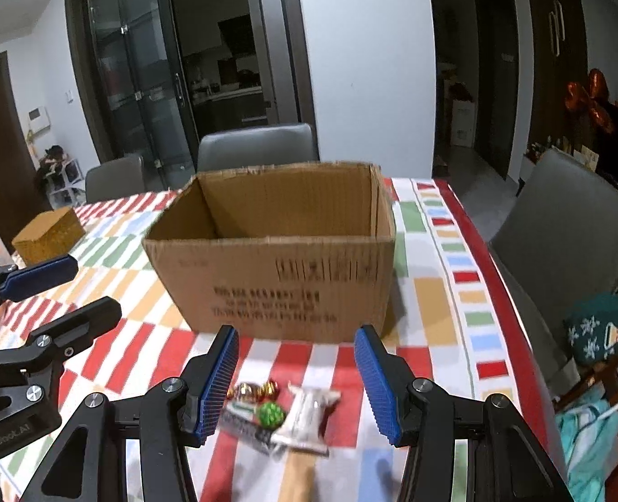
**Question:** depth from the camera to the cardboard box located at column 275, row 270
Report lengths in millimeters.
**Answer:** 229 millimeters.

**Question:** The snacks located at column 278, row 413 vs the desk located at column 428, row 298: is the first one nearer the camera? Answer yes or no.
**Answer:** Yes.

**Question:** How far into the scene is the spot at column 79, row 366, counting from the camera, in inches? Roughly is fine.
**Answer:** 11 inches.

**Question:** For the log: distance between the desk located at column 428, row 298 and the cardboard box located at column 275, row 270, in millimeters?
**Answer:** 217 millimeters.

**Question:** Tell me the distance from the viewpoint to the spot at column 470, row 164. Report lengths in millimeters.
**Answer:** 2528 millimeters.

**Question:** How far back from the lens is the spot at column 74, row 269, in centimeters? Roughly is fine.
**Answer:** 13 centimeters.

